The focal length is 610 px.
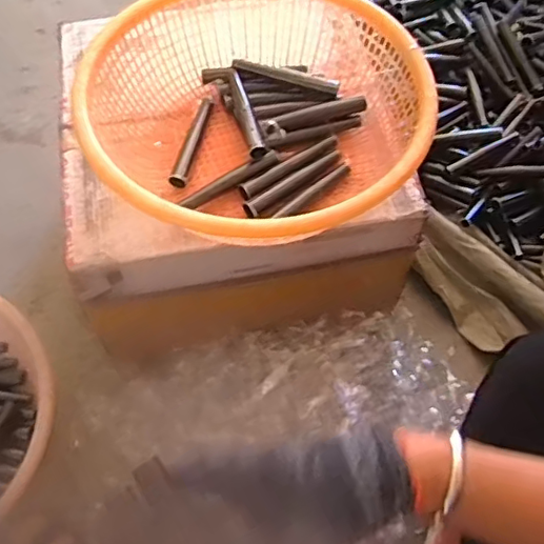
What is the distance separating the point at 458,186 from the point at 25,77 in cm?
90.0

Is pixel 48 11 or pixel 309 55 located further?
pixel 48 11

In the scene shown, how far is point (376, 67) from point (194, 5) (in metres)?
0.257

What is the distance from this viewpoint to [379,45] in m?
0.773

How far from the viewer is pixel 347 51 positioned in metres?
0.819

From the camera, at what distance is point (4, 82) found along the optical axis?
49.58 inches

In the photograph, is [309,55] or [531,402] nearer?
[531,402]

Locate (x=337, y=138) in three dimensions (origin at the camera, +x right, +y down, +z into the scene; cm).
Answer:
(8.6, -17.6, 79.3)

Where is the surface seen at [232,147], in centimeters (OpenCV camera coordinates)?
(-5.3, -16.5, 80.2)

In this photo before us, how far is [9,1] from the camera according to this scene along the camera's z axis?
1.379m

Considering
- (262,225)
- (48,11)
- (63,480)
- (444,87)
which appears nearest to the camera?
(262,225)

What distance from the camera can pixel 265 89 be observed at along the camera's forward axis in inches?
32.22

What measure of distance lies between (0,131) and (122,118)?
0.565m

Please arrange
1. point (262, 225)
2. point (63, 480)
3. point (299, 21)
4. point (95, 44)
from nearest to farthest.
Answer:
point (262, 225) → point (95, 44) → point (299, 21) → point (63, 480)

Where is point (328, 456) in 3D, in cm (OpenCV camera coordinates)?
(3.3, 10.7, 35.8)

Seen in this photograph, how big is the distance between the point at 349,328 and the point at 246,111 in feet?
1.126

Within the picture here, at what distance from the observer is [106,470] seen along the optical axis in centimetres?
92.1

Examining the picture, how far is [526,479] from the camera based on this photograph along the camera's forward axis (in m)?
0.377

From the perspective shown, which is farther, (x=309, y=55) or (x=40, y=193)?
(x=40, y=193)

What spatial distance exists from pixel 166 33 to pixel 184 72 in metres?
0.056

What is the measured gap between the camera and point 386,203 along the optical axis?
751mm

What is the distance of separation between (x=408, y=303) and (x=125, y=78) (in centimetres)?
55.8

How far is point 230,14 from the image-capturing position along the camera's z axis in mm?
819
